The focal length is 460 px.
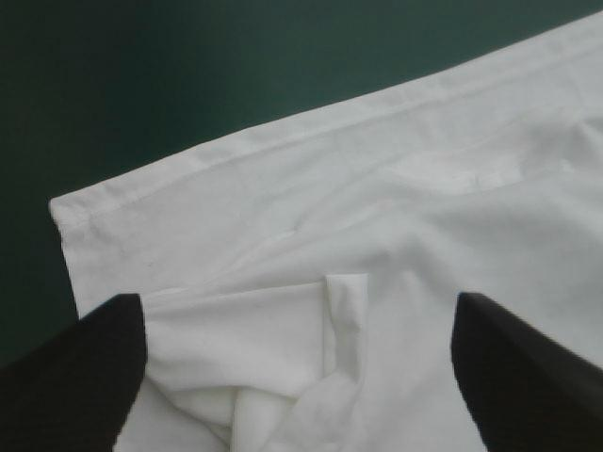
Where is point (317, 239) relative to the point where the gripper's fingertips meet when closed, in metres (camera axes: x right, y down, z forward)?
(0.012, -0.007, 0.191)

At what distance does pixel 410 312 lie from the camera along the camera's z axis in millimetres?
303

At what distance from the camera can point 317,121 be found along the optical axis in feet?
1.09

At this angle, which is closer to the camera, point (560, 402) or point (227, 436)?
point (560, 402)

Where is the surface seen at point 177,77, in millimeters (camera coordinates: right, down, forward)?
(-86, -90, 336)

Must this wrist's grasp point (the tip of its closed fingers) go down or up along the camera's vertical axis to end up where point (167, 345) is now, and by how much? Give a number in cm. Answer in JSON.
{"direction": "down", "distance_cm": 5.2}

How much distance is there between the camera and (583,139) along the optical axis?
0.33 meters

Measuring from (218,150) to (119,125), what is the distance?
7.1 centimetres

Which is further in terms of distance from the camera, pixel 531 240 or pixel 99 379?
pixel 531 240

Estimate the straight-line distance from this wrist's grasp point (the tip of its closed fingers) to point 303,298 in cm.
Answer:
18.5

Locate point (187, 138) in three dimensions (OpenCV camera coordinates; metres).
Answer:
(-0.077, -0.045, 0.326)

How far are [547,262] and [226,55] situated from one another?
264 millimetres

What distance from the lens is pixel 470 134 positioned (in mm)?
331

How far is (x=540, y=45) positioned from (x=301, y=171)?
20.2 centimetres

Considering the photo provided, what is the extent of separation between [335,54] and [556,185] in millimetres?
180

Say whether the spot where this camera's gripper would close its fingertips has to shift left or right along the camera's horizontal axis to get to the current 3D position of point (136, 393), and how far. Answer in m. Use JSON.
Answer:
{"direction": "left", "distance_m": 0.041}

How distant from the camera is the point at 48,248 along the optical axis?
0.31m

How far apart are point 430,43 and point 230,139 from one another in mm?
164

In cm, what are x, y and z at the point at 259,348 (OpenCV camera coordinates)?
(-2.4, 9.2, 29.5)

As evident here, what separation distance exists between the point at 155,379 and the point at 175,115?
0.573 feet

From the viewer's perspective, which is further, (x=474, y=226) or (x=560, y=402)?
(x=474, y=226)

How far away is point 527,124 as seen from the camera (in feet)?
1.09

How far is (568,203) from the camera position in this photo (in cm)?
32.1

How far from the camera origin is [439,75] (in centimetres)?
34.1

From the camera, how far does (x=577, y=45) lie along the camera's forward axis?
34.9cm
